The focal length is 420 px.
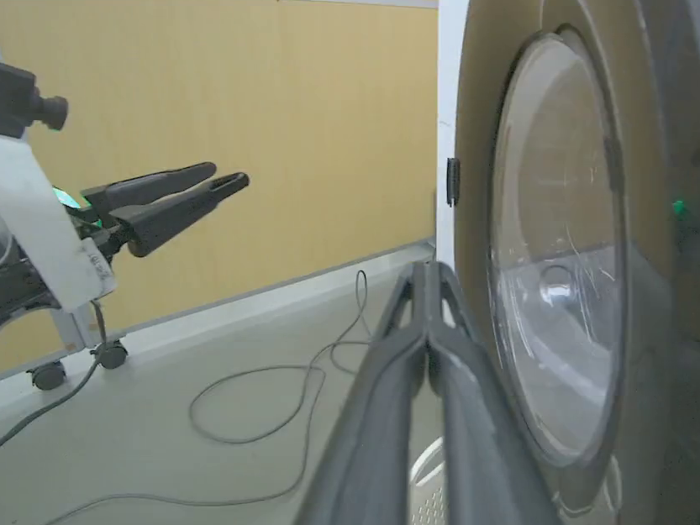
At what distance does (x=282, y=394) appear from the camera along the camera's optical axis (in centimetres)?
89.5

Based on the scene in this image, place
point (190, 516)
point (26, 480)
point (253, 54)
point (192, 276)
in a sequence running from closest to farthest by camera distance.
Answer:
point (190, 516)
point (26, 480)
point (253, 54)
point (192, 276)

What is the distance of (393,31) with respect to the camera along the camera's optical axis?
1.03 m

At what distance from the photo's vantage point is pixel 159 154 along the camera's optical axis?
3.021 feet

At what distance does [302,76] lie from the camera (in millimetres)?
982

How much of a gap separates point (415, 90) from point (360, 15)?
0.801ft

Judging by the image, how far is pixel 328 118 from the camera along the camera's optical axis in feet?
3.45

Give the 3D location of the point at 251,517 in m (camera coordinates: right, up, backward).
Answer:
(-0.146, -0.385, -0.653)

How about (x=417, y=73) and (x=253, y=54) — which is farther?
(x=417, y=73)

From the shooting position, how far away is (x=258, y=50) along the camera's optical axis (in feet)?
3.02

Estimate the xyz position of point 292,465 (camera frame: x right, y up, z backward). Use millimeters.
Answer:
(-95, -345, -727)

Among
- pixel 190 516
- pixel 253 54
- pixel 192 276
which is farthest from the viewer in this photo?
pixel 192 276

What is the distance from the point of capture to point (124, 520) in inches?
26.73

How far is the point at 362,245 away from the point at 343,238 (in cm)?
7.4

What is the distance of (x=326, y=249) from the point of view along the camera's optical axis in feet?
3.96

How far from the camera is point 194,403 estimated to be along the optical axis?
2.963ft

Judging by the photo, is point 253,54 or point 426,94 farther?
point 426,94

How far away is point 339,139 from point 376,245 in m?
0.35

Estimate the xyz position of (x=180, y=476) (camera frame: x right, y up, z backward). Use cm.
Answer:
(-28.0, -35.9, -74.2)

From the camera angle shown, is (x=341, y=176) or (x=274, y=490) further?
(x=341, y=176)

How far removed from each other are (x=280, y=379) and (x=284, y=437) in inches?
6.51

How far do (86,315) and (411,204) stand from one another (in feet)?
2.85

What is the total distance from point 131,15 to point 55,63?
0.513ft
